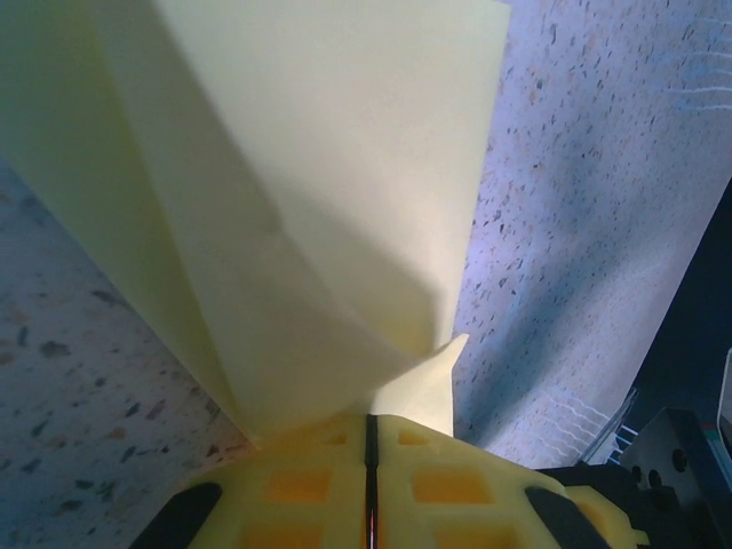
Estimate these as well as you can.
Operator: Compute the norm of the vector from point (268, 283) to point (565, 310). Report lengths in centimeters. No need to be exact.
Robot: 16 centimetres
Operator: Is the folded layers located at (309, 172) in excess of 10 centimetres from the lens?
Robot: no
Operator: How far from the camera would you say point (528, 221) is (centimeters)? No need to be exact.
Robot: 13 centimetres
Operator: Please report the distance between the lens and point (325, 387). Report lengths in centimeters. No need to be exact.
Robot: 8 centimetres
